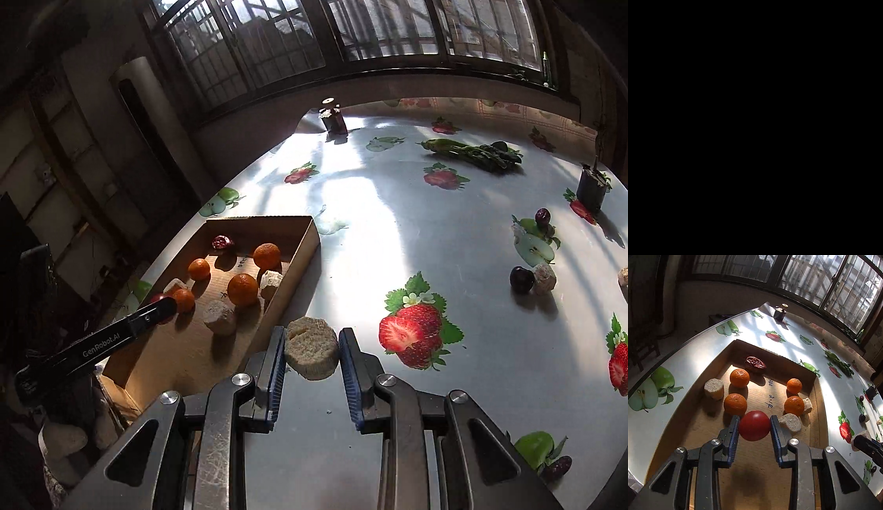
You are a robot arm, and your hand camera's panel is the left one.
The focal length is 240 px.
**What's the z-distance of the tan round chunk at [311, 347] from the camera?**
102 millimetres

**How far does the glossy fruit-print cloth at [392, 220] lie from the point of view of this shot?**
285 millimetres

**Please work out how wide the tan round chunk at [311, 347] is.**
24 millimetres

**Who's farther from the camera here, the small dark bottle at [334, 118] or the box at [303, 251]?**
the small dark bottle

